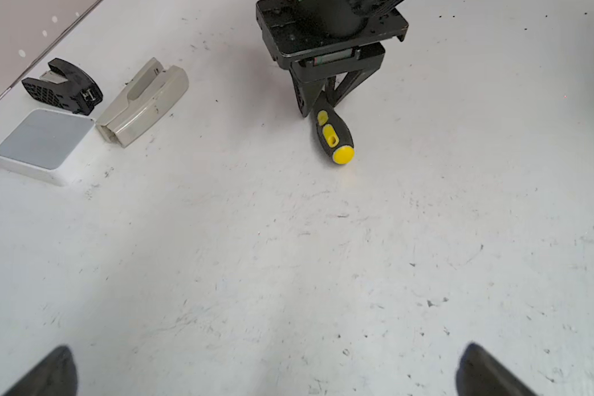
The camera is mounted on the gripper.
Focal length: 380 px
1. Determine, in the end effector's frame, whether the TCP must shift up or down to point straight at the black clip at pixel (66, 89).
The gripper should go down.
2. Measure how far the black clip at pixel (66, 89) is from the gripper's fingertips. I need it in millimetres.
425 millimetres in a straight line.
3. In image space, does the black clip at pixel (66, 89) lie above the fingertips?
Yes.
